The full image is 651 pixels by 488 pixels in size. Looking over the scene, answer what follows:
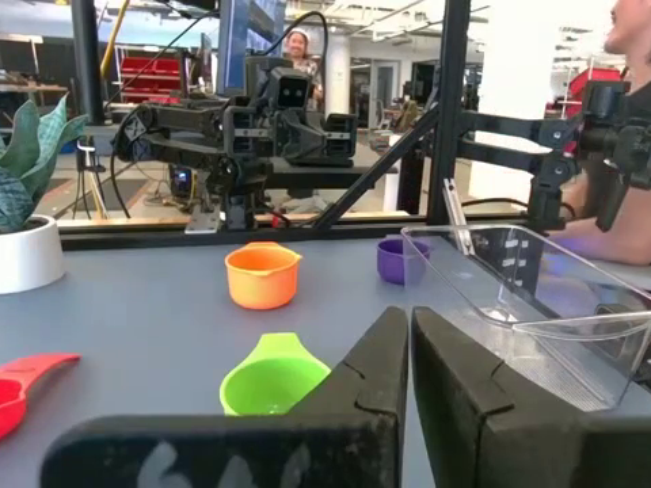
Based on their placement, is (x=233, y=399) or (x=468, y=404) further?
(x=233, y=399)

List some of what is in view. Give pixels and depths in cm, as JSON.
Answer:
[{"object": "green cup", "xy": [270, 382], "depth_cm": 34.1}]

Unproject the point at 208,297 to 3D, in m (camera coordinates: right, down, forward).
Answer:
(-0.141, 0.065, 0.549)

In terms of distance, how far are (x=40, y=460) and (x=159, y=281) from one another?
29.5 centimetres

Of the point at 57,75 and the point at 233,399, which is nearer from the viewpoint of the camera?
the point at 233,399

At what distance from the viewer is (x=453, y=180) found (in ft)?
2.529

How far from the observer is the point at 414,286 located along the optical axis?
0.502 meters

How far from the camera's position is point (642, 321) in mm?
309

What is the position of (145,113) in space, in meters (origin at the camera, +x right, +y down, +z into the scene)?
(-0.313, -0.230, 0.806)

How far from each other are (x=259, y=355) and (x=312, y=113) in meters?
0.364

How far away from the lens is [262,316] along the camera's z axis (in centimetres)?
50.4

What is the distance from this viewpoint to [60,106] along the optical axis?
607 mm

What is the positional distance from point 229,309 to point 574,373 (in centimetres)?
36.1

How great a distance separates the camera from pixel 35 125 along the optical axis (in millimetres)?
546

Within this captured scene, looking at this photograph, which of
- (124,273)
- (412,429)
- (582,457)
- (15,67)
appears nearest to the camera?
(582,457)

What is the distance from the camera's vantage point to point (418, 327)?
0.090 metres

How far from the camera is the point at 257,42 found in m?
1.094

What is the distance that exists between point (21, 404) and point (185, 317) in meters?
0.183
